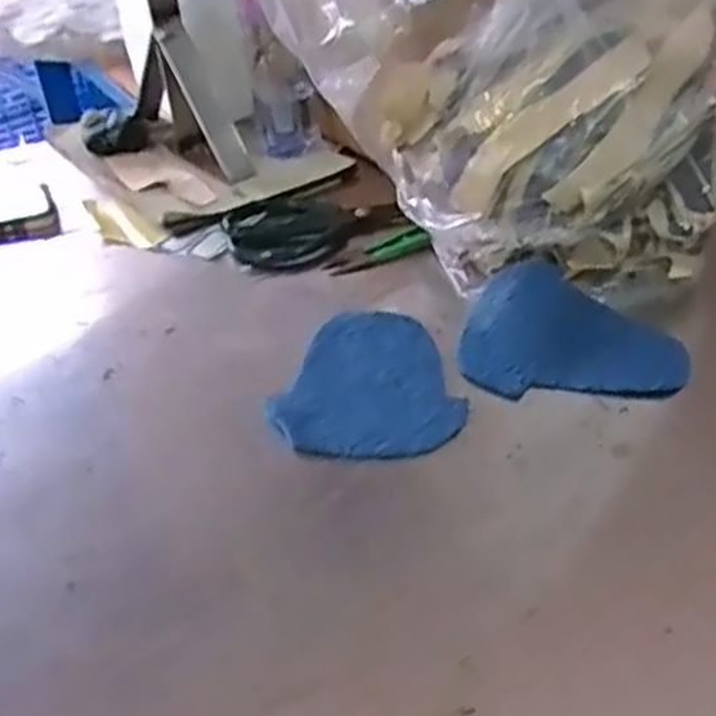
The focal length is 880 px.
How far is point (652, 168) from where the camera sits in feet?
2.201

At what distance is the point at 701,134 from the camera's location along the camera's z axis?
0.682m

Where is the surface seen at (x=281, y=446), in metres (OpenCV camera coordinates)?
(-0.048, 0.057, 0.560)

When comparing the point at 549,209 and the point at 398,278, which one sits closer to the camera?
the point at 549,209

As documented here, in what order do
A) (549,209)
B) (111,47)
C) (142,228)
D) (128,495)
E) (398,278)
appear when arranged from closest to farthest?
(128,495) → (549,209) → (398,278) → (142,228) → (111,47)

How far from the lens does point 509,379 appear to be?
0.602 meters

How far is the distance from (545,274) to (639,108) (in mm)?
140

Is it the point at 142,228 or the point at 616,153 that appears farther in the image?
the point at 142,228

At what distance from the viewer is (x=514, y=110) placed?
2.155 ft

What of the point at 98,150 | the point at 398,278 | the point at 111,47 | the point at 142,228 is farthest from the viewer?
the point at 111,47

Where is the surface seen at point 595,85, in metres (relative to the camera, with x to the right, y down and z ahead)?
(0.176, -0.198, 0.675)

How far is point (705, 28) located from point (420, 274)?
27.7 cm

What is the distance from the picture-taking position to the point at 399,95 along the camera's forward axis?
69.8 centimetres

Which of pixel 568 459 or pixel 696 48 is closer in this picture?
pixel 568 459

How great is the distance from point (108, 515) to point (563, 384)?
30.4cm

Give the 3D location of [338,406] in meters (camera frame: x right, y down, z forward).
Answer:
(-0.013, 0.033, 0.587)

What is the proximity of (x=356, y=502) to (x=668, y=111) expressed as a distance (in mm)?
397

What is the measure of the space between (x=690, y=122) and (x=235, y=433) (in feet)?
1.344

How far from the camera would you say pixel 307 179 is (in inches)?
35.45

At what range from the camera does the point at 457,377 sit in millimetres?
606

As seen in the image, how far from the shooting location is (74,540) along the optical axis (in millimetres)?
501

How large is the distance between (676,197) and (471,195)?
155mm

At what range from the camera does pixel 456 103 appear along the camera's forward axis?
693 mm
